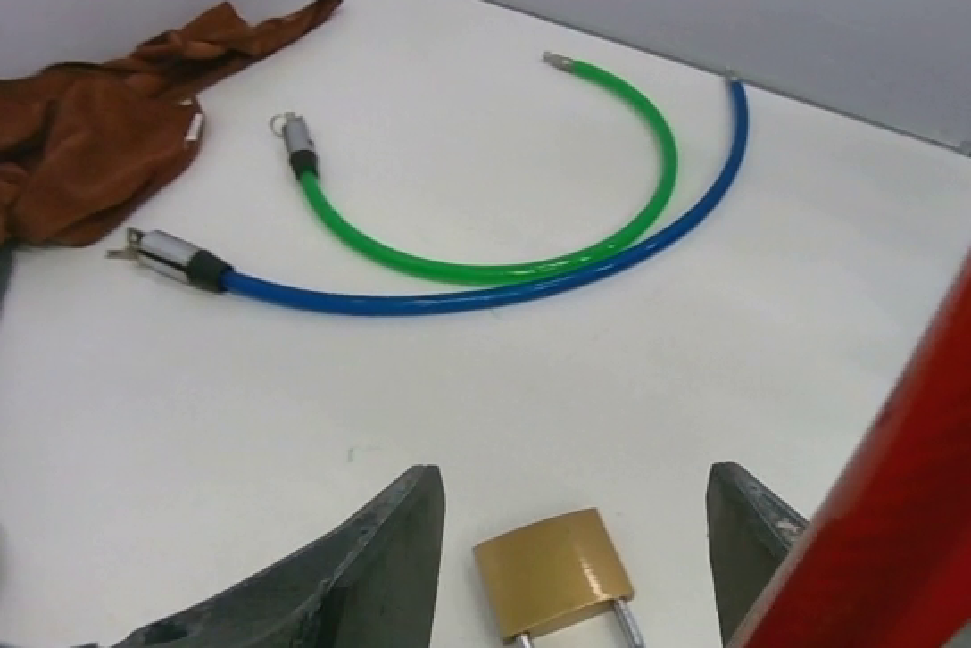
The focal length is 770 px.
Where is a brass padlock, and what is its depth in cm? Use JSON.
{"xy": [550, 566], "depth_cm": 37.1}
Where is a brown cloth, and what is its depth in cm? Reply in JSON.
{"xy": [88, 134], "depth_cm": 56.1}
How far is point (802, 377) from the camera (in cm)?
47.8
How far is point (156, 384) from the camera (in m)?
0.455
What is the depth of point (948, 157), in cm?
64.3
